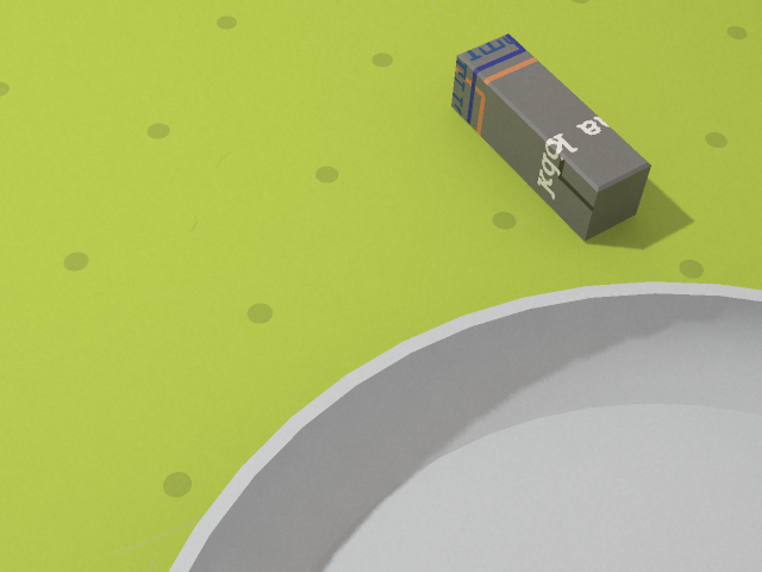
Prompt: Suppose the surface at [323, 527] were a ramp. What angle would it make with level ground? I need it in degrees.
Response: 37

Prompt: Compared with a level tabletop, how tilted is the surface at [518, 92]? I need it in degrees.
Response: 0

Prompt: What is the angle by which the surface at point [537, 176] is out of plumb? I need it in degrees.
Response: 0

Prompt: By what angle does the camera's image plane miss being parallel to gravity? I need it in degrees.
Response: 52

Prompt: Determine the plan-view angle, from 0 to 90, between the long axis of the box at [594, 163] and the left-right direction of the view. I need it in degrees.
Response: 57

